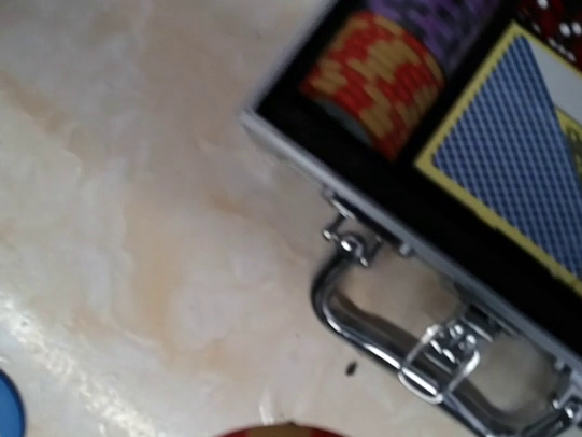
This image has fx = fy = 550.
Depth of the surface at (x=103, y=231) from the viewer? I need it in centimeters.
The camera is separated from the surface at (x=103, y=231) by 20.8 cm.

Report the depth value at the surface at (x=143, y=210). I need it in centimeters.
The camera is separated from the surface at (x=143, y=210) by 20.8 cm.

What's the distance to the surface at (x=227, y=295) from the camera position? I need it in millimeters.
In camera coordinates, the surface at (x=227, y=295) has a depth of 204 mm.

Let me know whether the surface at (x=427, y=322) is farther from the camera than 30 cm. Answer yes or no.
no

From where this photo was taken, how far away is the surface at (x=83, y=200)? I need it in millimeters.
Relative to the camera, the surface at (x=83, y=200) sits at a depth of 209 mm.

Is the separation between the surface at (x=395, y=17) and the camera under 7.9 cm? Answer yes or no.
no

